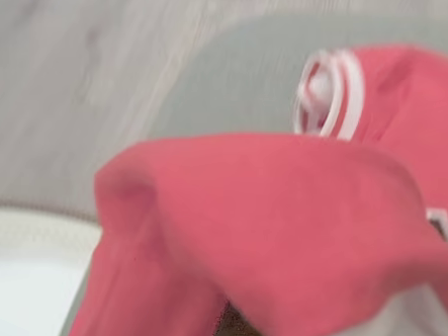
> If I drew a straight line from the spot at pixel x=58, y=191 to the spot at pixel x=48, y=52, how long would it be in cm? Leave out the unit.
32.6
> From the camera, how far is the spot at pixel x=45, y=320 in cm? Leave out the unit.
61.3
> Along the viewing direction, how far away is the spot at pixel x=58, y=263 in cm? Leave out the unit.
64.8
